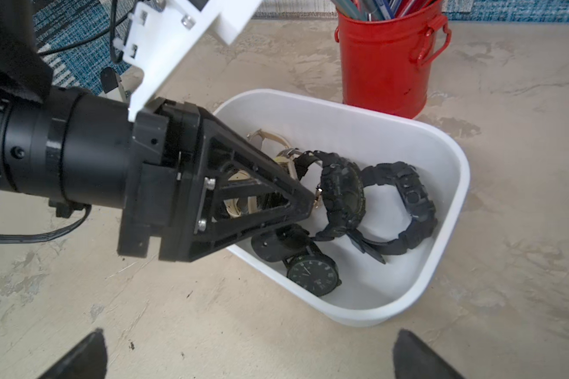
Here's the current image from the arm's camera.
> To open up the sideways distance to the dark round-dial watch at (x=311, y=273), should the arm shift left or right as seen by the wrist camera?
left
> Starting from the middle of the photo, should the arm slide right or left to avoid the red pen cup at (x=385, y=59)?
left
